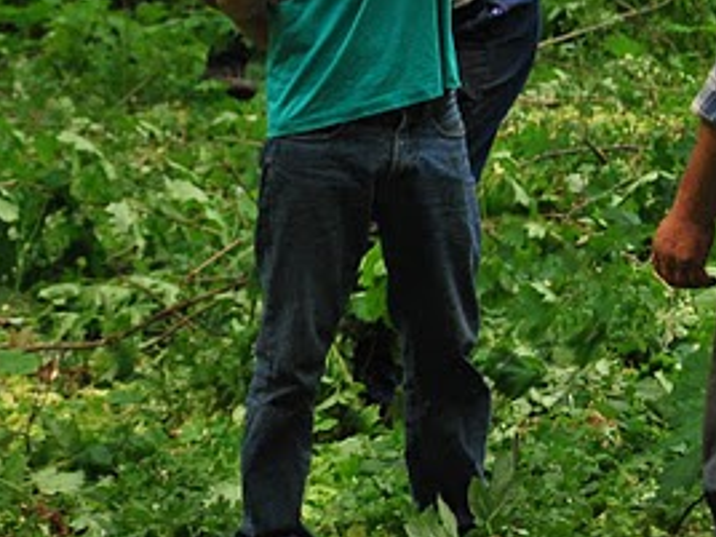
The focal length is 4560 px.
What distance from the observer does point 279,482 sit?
396 inches

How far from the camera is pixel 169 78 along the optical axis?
73.0 feet

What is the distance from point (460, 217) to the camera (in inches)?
382

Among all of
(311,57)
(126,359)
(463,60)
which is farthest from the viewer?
(126,359)

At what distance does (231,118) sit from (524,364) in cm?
649

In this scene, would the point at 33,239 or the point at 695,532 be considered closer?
the point at 695,532

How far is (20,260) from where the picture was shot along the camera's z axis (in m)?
16.0

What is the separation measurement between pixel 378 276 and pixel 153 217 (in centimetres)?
396

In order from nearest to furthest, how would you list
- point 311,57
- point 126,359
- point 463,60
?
point 311,57
point 463,60
point 126,359

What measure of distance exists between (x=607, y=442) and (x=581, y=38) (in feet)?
22.7

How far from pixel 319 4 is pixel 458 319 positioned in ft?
2.47

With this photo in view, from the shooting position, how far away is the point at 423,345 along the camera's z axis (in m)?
9.90

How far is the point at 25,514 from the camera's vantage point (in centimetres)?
1133

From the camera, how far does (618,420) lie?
1190 cm

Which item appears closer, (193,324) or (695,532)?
(695,532)

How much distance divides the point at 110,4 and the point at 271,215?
1626cm

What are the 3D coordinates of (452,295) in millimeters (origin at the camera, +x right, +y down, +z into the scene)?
(202, 57, 9753)

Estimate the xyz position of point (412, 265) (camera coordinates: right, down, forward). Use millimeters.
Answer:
(117, -6, 9741)

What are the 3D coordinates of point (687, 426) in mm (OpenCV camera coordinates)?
(740, 353, 10289)

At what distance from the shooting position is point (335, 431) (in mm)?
12479

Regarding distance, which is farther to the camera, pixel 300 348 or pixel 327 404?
pixel 327 404

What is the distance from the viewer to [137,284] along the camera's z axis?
14.9 m

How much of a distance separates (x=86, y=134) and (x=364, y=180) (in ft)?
33.9
